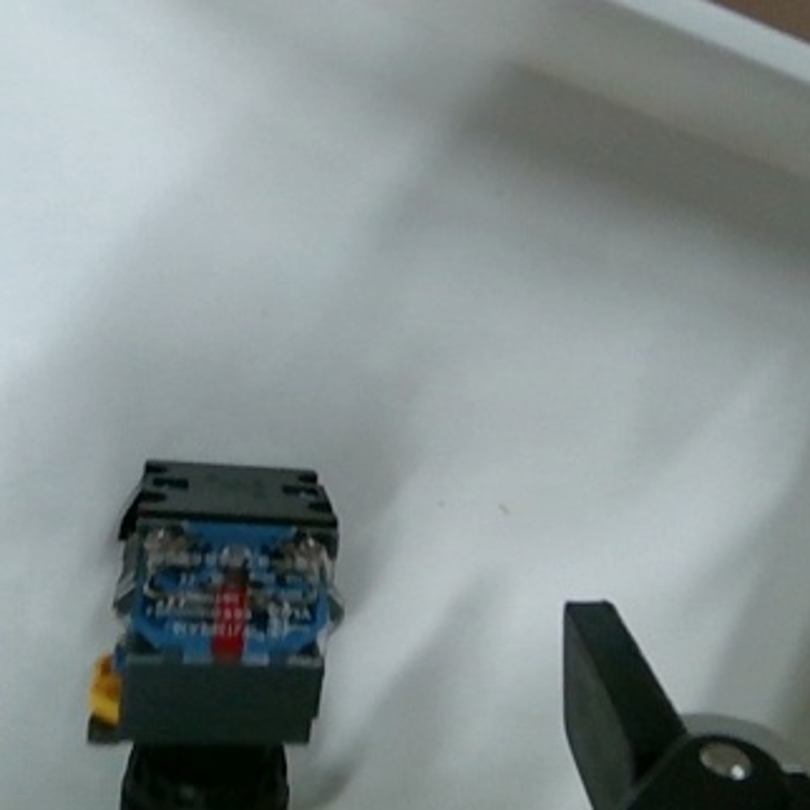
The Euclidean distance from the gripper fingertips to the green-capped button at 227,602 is 0.4in.
